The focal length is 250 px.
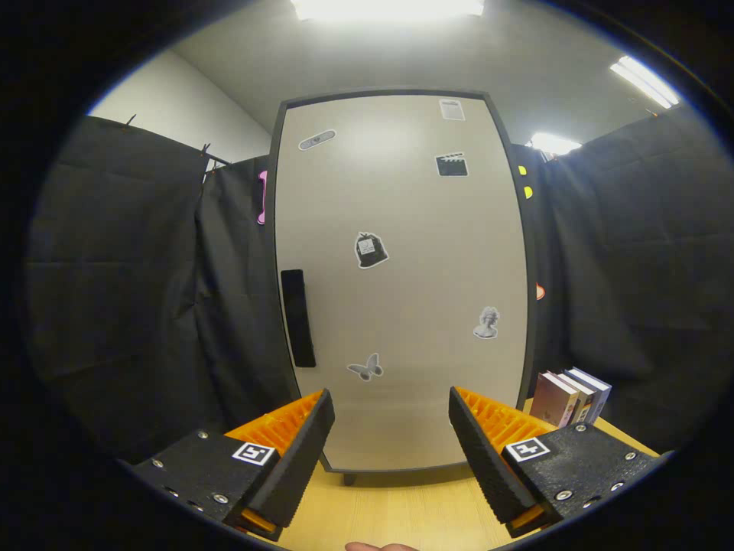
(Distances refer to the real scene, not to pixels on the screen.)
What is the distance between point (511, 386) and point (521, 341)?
86 millimetres

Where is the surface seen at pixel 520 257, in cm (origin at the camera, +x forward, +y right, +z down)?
(29.2, 20.4, -3.0)

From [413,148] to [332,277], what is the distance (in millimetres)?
227

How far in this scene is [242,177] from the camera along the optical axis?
44.56 inches

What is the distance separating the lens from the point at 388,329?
309 millimetres

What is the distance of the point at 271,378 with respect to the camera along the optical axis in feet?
3.157

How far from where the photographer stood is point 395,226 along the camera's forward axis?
1.000 feet

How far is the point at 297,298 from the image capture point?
302mm

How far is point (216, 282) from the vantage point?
975mm

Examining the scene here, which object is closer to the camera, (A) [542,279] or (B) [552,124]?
(A) [542,279]

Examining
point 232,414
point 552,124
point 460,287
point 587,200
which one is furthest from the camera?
point 552,124

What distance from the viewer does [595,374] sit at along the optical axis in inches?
24.39

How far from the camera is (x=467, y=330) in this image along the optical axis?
30.2 cm

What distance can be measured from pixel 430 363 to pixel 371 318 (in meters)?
0.107

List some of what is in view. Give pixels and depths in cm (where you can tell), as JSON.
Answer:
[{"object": "dark vertical handle", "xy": [298, 318], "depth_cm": 30.2}, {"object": "wooden table", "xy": [395, 513]}]

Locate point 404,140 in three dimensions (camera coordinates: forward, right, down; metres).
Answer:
(0.301, 0.047, -0.217)

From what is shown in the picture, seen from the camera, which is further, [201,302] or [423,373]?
[201,302]

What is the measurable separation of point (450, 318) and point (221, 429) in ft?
3.909
